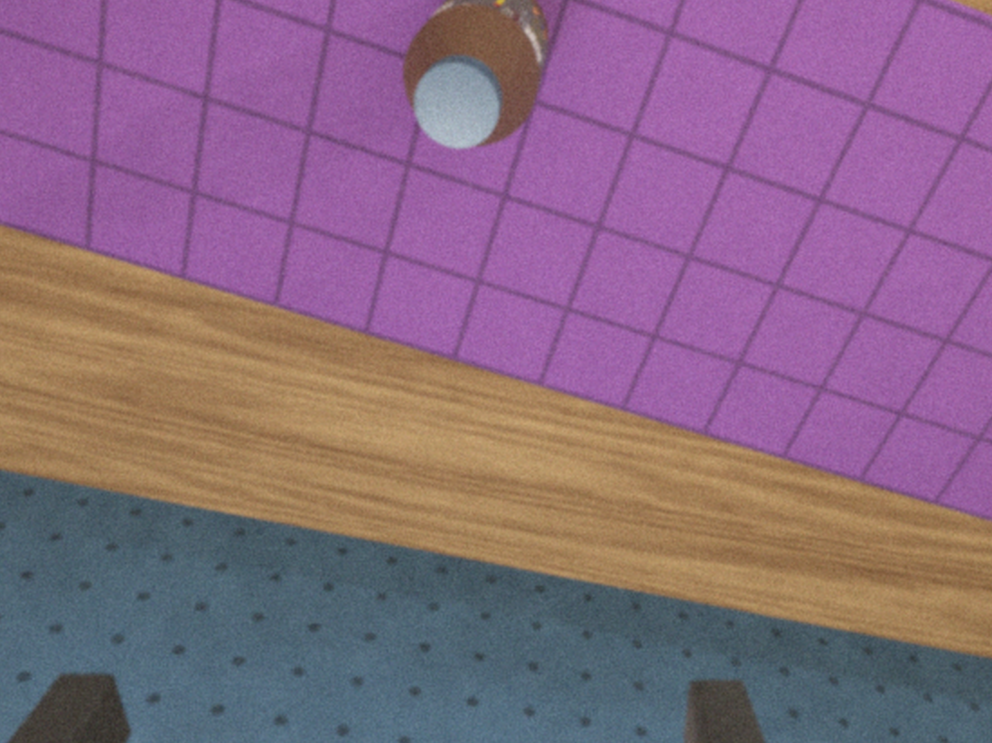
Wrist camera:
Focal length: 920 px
Prompt: In which lateral direction, left or right, does the spot at (982, 261) sit relative to the gripper? Return JSON.
Response: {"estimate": "right"}

Prompt: Is the bottle at a distance of less than 5.8 in from the tips of the gripper fingers? Return JSON.
Response: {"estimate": false}

Prompt: To aim straight at the spot at (479, 15), how far up or down in the gripper's frame should the gripper travel in inches? Return JSON. Count down as positive.
Response: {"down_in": -2.0}

Prompt: how far in front of the tool tip is the spot at (982, 261), along the approach
In inches, please. Return JSON.
Response: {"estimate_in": 14.1}

